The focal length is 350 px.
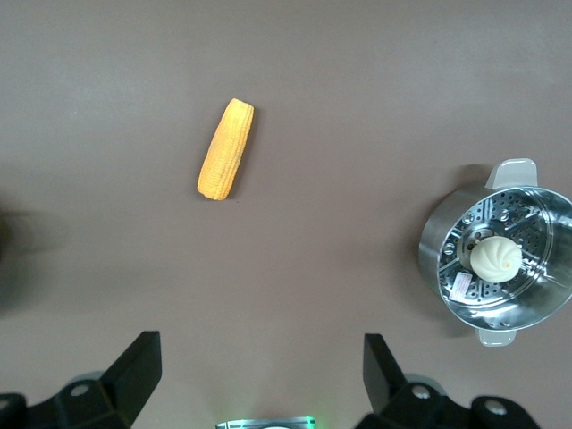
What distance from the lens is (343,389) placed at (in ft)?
2.201

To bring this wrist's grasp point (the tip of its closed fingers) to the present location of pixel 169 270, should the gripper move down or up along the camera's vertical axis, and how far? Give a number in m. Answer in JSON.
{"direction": "down", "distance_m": 0.035}

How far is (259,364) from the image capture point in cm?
65.2

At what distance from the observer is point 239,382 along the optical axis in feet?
2.165

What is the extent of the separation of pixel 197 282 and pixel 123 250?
0.136 m

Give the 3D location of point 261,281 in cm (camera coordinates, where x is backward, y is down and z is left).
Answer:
(-61.0, 11.5, 4.7)

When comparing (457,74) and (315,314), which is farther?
(315,314)

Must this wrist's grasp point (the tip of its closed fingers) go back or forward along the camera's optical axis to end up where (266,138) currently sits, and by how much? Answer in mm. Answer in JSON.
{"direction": "forward", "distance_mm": 387}

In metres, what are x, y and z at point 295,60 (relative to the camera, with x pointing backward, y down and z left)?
(-0.523, -0.236, -0.011)

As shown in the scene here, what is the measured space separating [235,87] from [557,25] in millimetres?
497

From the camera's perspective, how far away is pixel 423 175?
1.877ft

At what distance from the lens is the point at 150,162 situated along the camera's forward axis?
0.554 meters

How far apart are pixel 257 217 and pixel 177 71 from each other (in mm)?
258

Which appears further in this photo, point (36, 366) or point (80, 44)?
point (36, 366)

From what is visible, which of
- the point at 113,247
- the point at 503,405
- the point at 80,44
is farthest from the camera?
the point at 113,247

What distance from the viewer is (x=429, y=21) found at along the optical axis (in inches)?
20.27

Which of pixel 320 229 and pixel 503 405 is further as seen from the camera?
pixel 320 229

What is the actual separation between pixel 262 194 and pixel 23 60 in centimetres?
40.8

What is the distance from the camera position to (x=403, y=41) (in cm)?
52.0

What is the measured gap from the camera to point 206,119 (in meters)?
0.540

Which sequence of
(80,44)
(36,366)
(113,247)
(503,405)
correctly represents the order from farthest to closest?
(36,366) > (113,247) > (80,44) > (503,405)

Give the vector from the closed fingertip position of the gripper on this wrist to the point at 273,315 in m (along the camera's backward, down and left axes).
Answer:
(-0.463, 0.120, 0.017)

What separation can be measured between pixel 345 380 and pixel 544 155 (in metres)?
0.534

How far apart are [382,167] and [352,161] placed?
5.2 cm

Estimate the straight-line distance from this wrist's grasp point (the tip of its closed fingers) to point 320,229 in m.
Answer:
0.433

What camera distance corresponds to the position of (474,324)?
571mm

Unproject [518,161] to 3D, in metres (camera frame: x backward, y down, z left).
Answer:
(-0.506, -0.081, -0.341)
